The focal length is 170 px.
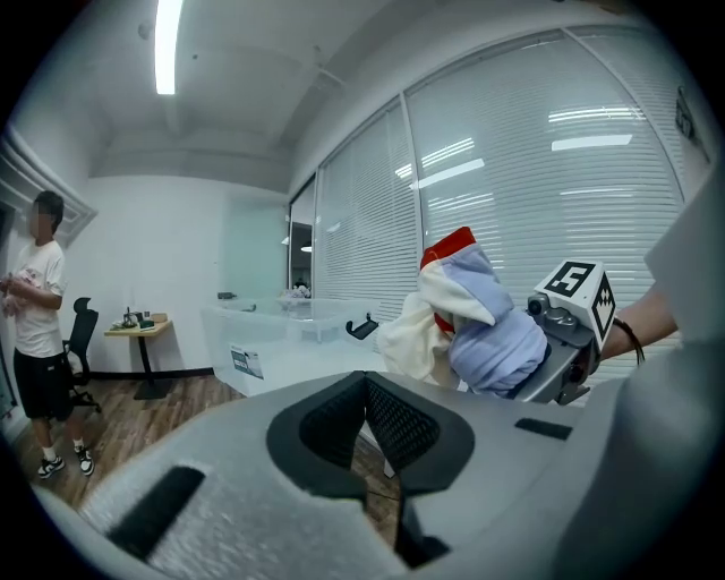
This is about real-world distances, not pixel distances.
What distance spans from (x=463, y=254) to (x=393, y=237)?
79.2 centimetres

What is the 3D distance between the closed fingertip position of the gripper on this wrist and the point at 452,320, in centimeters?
8.4

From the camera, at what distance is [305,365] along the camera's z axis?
0.40m

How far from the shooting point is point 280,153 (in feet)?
7.08

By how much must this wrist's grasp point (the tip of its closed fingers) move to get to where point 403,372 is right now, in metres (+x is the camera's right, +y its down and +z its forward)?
(0.037, 0.039, 0.065)

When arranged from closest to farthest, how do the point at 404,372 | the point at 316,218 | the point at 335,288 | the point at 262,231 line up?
the point at 404,372 → the point at 335,288 → the point at 316,218 → the point at 262,231

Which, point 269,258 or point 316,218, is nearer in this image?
point 316,218

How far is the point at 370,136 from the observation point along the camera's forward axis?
1.01 meters

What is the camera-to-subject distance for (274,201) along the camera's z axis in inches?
84.08

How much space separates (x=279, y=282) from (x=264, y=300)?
1531mm

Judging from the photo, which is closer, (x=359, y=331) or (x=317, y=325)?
(x=317, y=325)

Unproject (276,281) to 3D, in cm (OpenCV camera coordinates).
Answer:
(-118.2, -10.3, 218.9)

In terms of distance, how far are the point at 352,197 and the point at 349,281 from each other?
0.61 meters

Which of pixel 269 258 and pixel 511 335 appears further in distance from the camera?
pixel 269 258

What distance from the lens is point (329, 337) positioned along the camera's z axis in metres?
0.40

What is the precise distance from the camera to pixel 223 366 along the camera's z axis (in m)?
0.48

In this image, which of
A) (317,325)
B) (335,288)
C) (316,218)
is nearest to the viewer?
(317,325)

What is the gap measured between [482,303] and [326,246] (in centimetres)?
139.6

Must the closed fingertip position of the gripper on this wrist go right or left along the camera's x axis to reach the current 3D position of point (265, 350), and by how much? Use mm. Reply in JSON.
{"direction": "left", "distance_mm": 256}

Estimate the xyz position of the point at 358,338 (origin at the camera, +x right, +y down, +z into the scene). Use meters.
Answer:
(-0.013, 0.124, 0.421)

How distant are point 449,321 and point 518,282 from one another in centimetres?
55.6

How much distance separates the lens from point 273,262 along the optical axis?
2.16 meters

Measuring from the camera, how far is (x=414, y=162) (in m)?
0.74

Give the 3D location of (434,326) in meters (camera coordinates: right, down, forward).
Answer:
(0.072, 0.038, 0.163)

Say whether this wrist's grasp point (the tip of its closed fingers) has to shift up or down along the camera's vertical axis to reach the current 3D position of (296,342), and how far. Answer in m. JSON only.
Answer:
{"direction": "down", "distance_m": 0.072}

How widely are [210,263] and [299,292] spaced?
1703mm

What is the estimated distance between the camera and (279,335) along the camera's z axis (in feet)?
1.22
